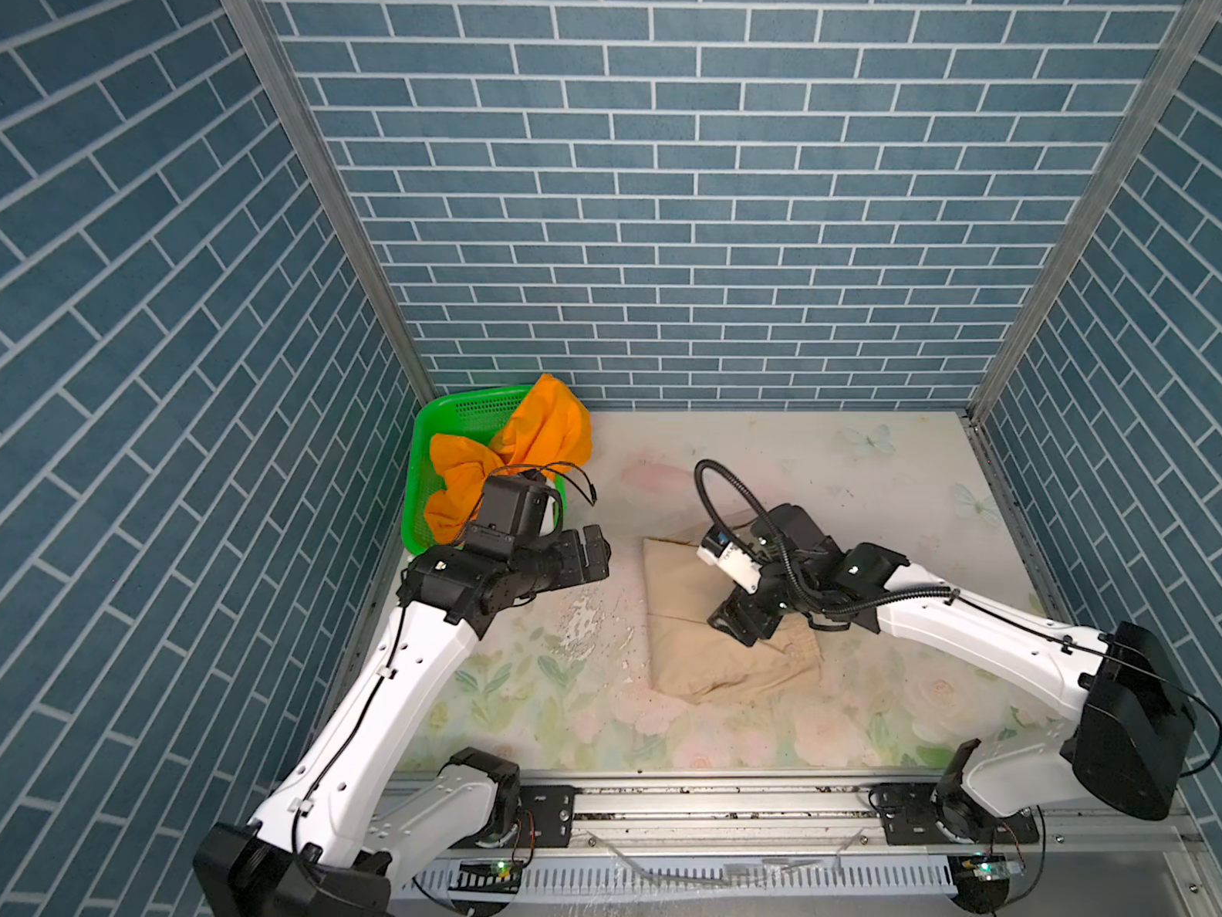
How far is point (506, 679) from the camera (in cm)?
87.8
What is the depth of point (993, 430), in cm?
123.8
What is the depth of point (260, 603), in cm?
75.7
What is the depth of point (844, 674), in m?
0.880
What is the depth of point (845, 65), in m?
0.784
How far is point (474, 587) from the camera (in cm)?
49.2
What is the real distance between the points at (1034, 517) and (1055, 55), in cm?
74.7
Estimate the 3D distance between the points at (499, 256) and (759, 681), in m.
0.837
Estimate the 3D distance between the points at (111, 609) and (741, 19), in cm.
98.2
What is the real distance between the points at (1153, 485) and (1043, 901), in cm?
56.3
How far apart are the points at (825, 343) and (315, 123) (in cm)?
92.2
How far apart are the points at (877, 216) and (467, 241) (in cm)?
70.2
